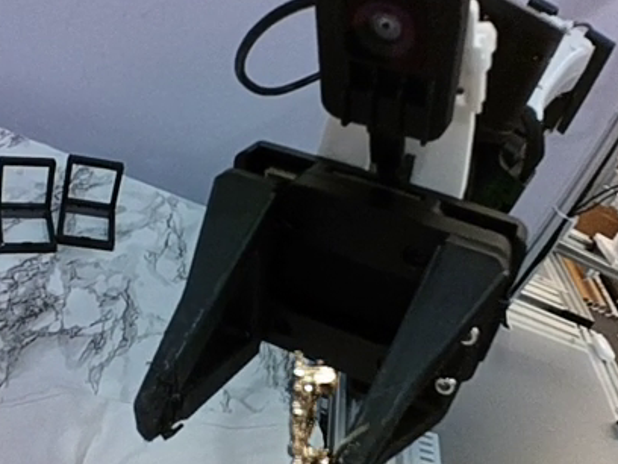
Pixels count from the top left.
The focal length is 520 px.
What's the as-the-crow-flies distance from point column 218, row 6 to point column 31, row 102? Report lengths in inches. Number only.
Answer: 13.7
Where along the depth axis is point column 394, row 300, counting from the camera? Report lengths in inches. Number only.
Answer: 6.7
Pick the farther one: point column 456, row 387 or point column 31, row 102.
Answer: point column 31, row 102
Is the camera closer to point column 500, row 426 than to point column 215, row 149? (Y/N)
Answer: Y.
